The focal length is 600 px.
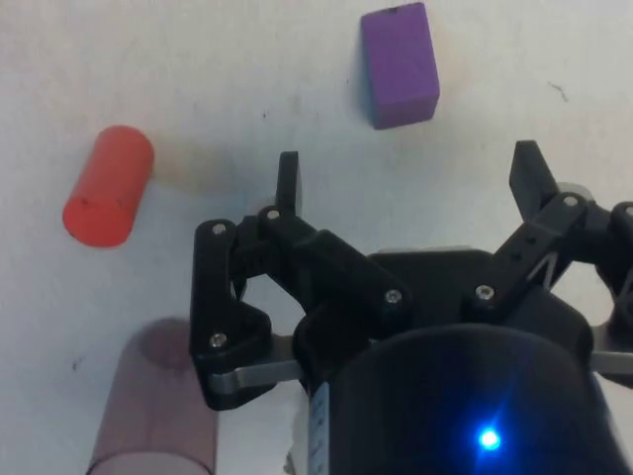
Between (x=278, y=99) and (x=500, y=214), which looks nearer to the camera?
(x=278, y=99)

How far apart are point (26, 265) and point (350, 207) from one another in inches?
7.71

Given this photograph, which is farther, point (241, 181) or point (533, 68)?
point (241, 181)

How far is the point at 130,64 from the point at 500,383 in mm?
245

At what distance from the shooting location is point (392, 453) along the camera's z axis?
4.06 inches

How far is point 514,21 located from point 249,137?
14.1 centimetres

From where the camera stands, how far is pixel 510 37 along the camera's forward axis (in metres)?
0.292

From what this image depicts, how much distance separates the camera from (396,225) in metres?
0.357

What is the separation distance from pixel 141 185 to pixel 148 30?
0.072 metres

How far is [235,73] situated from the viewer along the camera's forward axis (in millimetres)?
295

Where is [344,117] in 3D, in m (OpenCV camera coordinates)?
(0.014, -0.068, 0.312)

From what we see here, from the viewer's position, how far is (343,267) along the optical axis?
0.474 feet

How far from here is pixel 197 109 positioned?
1.004ft

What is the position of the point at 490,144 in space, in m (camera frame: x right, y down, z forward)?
(0.093, -0.056, 0.327)

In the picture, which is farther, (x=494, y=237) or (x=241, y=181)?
(x=494, y=237)

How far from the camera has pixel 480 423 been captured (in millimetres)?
104

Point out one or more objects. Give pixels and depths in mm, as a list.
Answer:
- red cylinder [108, 186]: 269 mm
- translucent purple cup [154, 406]: 342 mm
- purple triangular block [399, 65]: 278 mm

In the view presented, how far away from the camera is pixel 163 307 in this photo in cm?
38.8
